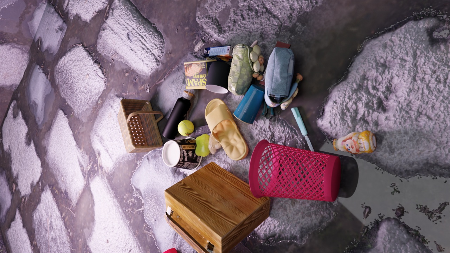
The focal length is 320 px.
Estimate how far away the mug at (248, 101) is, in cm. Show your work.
Edges: (258, 86), (241, 121)
Actual size across the view ≈ 13.3 cm
Size in the image = √((258 - 241)² + (121 - 86)²) = 39 px
Distance = focal length × actual size / size in the image = 320 × 13.3 / 39 = 109.1 cm
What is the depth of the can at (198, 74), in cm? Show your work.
Edges: (186, 88), (216, 60)
Actual size across the view ≈ 16.2 cm
Size in the image = √((216 - 186)² + (88 - 60)²) = 41 px
Distance = focal length × actual size / size in the image = 320 × 16.2 / 41 = 126.4 cm
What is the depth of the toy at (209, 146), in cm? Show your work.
Edges: (196, 146), (221, 146)
Actual size across the view ≈ 9.8 cm
Size in the image = 221 - 196 = 25 px
Distance = focal length × actual size / size in the image = 320 × 9.8 / 25 = 125.4 cm
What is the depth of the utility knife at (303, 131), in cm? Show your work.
Edges: (293, 107), (313, 151)
Actual size across the view ≈ 15.2 cm
Size in the image = √((313 - 293)² + (151 - 107)²) = 48 px
Distance = focal length × actual size / size in the image = 320 × 15.2 / 48 = 101.3 cm
